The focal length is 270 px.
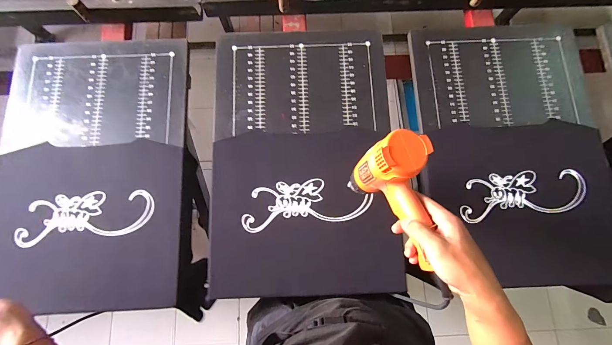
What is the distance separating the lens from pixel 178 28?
801 mm

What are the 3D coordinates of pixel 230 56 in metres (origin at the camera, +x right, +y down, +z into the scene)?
(-0.181, -0.278, 0.653)

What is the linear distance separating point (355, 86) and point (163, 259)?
1.844 feet

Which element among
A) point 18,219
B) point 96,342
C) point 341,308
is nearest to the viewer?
point 341,308

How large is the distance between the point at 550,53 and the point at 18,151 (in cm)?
126.6

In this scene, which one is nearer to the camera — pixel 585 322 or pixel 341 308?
pixel 341 308

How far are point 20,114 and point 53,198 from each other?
8.77 inches

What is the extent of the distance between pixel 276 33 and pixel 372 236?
20.81 inches

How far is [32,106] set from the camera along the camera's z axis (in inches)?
24.82

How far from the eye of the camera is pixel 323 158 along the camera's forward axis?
1.994ft

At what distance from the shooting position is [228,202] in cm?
57.8

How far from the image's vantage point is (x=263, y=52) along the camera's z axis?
656 millimetres

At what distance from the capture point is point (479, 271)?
0.306 m

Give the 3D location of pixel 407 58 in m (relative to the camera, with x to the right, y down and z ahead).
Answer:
(0.256, -0.287, 0.686)

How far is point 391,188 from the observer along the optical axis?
0.399 meters

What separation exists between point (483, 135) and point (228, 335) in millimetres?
1541

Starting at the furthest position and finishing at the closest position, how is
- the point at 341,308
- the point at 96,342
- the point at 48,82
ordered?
the point at 96,342
the point at 48,82
the point at 341,308

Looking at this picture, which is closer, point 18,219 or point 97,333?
point 18,219

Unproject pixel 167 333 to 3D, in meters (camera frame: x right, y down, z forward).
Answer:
(-0.709, 0.823, 1.395)

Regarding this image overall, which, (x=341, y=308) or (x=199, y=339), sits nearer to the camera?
(x=341, y=308)

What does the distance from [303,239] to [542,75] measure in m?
0.693

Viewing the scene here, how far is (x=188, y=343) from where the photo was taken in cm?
141.8

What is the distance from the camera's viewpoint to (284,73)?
643mm
